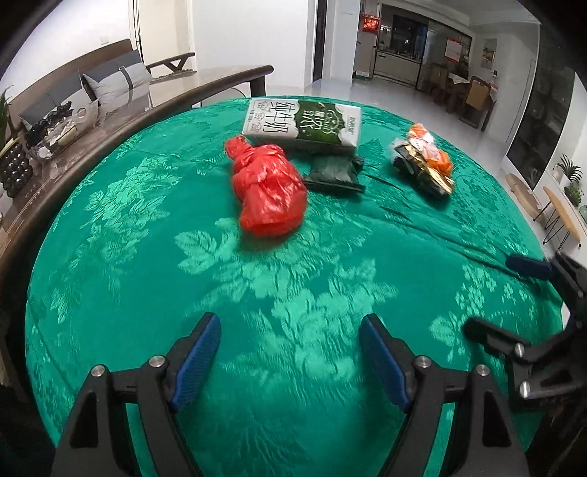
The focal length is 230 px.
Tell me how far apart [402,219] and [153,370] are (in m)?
0.19

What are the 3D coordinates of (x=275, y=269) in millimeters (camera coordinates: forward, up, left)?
(142, -10, 9)

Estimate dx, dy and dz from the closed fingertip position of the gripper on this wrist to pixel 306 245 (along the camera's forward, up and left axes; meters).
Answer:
(0.022, 0.040, -0.012)

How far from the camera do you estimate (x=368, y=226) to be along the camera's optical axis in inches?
6.43

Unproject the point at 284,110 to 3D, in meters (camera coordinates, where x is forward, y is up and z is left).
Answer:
(0.197, 0.146, 0.005)

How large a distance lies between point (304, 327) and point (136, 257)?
0.447ft

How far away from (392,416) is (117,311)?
0.599 ft

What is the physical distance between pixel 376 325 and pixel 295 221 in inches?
3.27

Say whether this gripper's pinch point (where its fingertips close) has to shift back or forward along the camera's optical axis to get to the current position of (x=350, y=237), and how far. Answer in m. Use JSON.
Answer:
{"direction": "forward", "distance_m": 0.026}

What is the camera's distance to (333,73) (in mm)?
2632

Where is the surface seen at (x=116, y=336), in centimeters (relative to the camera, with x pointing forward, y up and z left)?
(10.8, -5.4, 11.4)

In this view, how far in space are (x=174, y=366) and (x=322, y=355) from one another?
0.245 ft

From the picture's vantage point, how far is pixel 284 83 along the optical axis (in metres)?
1.97

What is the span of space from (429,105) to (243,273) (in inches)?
156.79

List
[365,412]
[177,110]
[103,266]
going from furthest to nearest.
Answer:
[177,110], [103,266], [365,412]

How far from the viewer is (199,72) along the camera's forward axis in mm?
644

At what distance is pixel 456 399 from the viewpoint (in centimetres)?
5.7

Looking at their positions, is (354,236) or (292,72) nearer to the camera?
(354,236)

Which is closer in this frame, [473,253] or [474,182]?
[473,253]

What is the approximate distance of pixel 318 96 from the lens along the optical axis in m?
1.87

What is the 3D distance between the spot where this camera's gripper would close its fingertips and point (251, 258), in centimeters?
4.4

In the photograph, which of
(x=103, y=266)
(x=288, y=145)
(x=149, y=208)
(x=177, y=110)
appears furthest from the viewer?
(x=177, y=110)

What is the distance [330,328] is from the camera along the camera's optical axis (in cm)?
11.9

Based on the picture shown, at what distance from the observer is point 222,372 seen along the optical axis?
0.10 meters

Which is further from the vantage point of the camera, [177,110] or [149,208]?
[177,110]

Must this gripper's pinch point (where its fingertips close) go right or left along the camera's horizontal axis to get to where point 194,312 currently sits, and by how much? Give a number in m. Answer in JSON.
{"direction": "left", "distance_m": 0.057}

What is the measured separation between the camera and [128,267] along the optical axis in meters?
0.14
